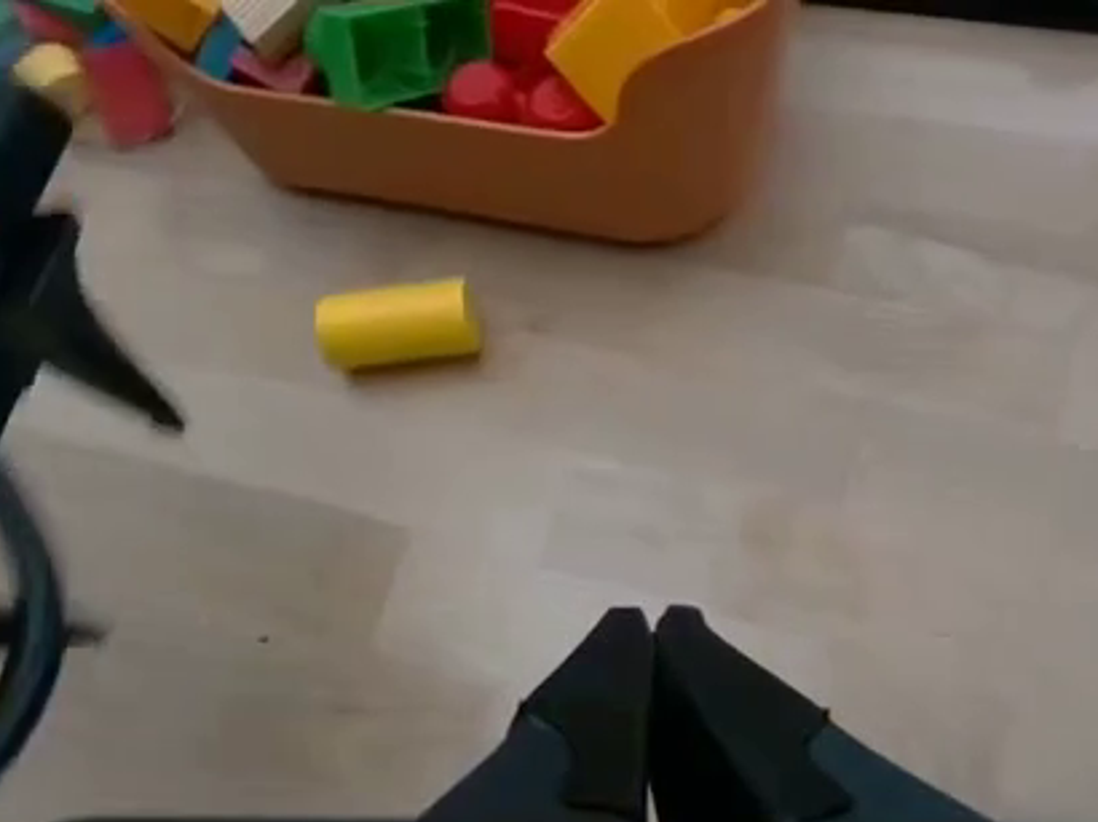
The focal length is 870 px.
Question: How much is the width of the yellow cylinder?
Answer: 3.3 cm.

Question: Give me the longest visible dimension of the yellow cylinder.
Answer: 6.5 cm.

